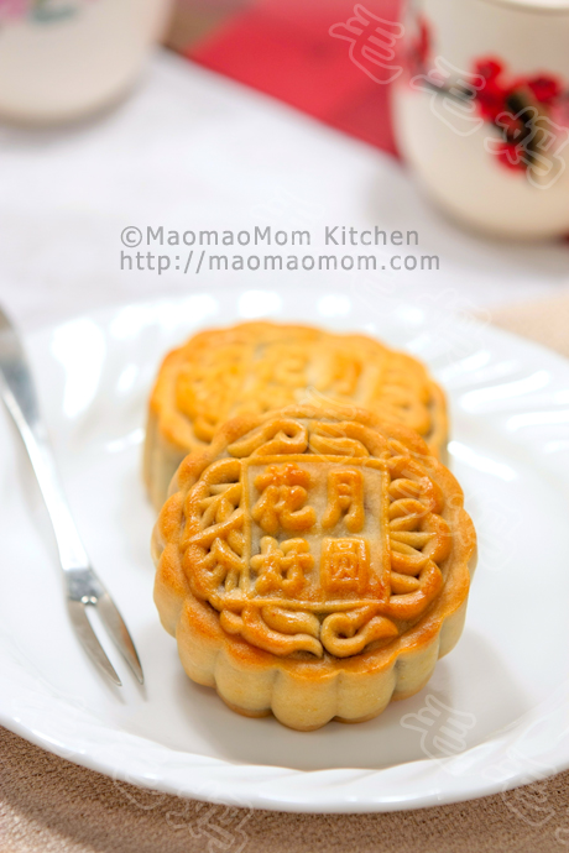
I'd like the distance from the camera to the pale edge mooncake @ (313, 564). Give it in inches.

11.0 inches

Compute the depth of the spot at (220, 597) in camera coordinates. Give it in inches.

11.0 inches

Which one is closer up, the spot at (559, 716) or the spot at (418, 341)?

the spot at (559, 716)

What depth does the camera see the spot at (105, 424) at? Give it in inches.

13.9 inches

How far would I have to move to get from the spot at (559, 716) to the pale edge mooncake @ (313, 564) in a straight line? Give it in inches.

2.2 inches

